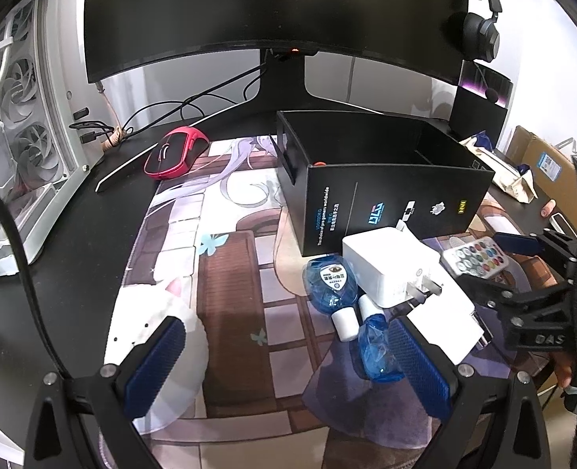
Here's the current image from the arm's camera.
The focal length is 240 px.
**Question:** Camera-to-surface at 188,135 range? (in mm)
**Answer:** 263

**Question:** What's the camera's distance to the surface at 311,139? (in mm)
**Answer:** 229

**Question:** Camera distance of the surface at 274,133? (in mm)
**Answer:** 352

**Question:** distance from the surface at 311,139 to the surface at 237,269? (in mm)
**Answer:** 146

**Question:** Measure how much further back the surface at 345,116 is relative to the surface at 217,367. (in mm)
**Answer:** 100

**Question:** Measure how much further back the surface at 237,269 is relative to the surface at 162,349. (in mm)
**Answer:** 87

